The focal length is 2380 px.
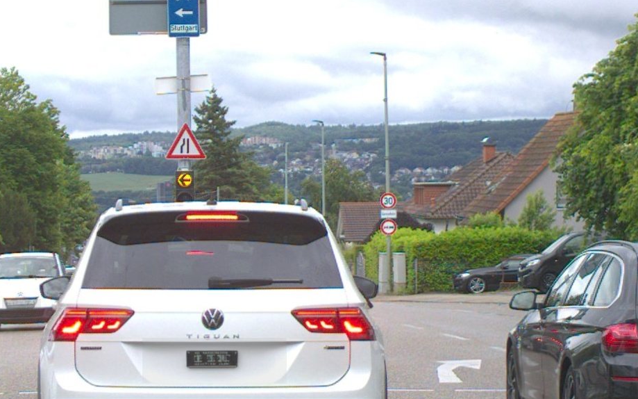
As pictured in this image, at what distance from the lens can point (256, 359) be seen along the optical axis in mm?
11738

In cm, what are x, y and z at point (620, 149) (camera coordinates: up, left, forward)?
(124, -760, 6038)

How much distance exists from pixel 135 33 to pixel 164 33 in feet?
2.01

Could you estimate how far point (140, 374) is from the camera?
11693 millimetres

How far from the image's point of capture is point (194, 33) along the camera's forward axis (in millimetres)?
48166

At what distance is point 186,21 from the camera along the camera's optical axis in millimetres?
47854

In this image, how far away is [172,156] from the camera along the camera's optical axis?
48090mm

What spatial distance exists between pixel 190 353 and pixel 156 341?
0.58 feet

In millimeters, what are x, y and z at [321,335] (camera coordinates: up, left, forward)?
(-664, -15, 11700)

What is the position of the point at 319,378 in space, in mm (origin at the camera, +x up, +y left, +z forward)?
(-875, -3, 11743)

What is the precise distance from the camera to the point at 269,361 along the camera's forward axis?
11708 millimetres

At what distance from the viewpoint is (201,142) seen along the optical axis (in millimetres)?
48145

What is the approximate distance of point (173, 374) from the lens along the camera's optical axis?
11.7 meters

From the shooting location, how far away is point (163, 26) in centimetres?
4846
